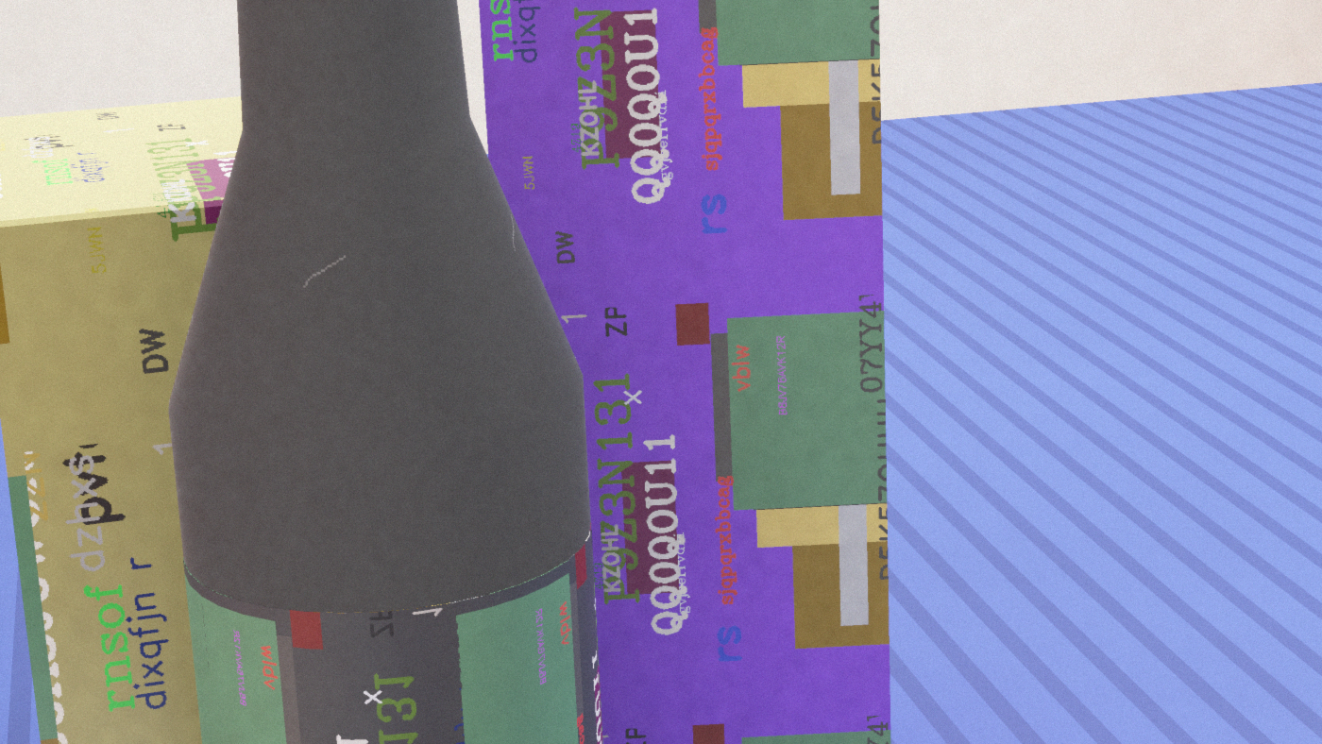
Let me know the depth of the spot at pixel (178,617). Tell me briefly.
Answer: Close to 15.7in.
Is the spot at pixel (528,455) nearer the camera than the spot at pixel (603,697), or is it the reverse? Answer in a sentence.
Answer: The nearer one is the spot at pixel (528,455).
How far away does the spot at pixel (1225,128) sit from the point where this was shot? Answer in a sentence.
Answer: Its depth is about 47.1in.
